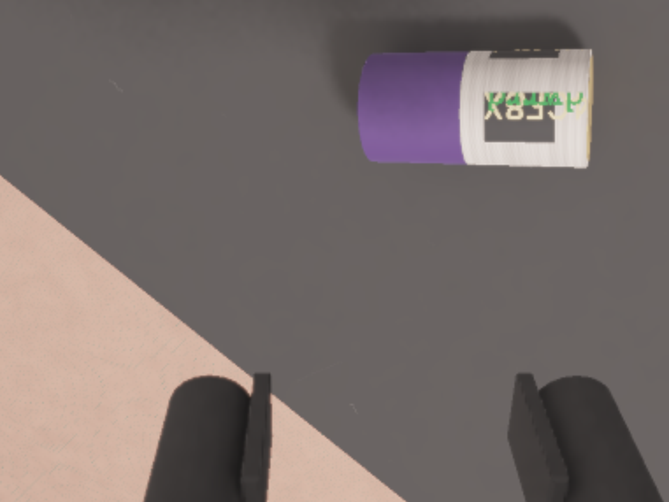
real distance the battery located at <478, 107> to pixel <388, 362>: 109 mm
viewer distance to the battery located at <478, 107>: 168 mm
sensor-to-pixel <294, 222> distance: 234 mm
lens-to-pixel <573, 35> distance: 177 mm
pixel <41, 257> distance from lens: 1253 mm
closest to lens, pixel <388, 362> or pixel <460, 86>: pixel <460, 86>
